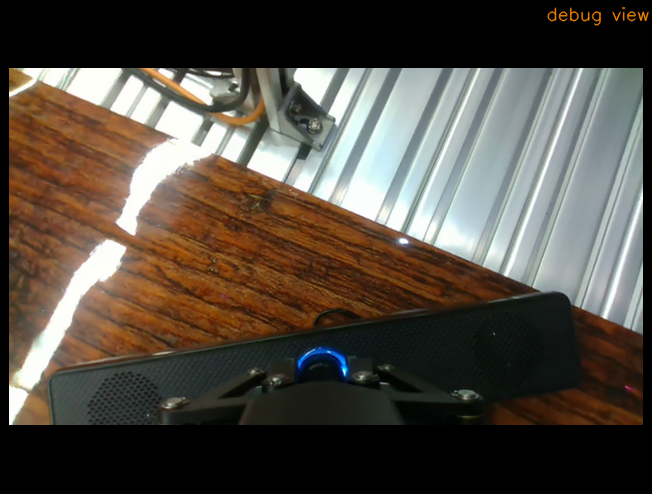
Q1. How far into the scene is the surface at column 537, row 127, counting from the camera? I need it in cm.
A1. The surface at column 537, row 127 sits about 37.3 cm away.

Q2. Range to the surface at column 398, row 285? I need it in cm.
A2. 33.9 cm, roughly.

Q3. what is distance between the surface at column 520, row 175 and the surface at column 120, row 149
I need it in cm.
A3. Somewhere around 32.0 cm.

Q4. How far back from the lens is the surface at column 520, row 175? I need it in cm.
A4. The surface at column 520, row 175 sits about 36.4 cm away.

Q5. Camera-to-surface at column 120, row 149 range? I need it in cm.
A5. Roughly 35.5 cm.

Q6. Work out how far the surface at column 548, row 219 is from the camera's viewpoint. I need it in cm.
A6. Around 35.6 cm.

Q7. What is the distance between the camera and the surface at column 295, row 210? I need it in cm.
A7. Approximately 34.9 cm.

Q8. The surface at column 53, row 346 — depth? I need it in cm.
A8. It's roughly 32.3 cm from the lens.

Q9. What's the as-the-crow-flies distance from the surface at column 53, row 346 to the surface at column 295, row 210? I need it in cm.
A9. Roughly 20.1 cm in a straight line.

